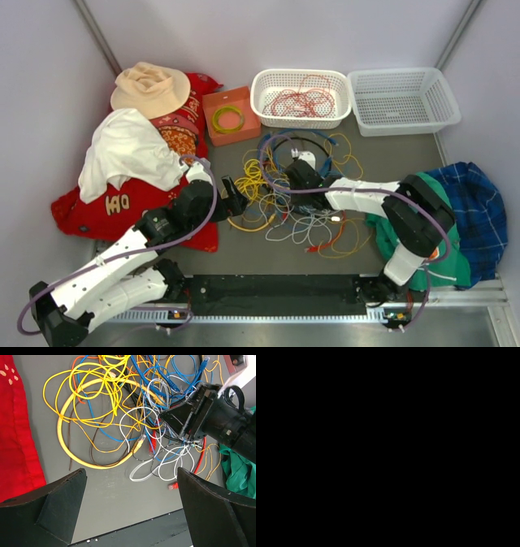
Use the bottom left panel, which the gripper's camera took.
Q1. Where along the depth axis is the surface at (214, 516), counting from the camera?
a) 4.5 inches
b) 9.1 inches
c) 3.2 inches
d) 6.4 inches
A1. c) 3.2 inches

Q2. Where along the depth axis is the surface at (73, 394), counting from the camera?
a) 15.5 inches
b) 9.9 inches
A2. b) 9.9 inches

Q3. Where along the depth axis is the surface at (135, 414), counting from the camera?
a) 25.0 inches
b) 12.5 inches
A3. b) 12.5 inches

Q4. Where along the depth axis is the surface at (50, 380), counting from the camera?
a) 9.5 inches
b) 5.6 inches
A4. a) 9.5 inches

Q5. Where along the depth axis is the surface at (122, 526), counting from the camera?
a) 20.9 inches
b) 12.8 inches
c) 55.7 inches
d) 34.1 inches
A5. b) 12.8 inches

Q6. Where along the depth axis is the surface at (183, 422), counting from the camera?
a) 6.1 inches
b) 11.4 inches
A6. b) 11.4 inches

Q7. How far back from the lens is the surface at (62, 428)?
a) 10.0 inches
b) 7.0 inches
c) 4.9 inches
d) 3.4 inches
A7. a) 10.0 inches

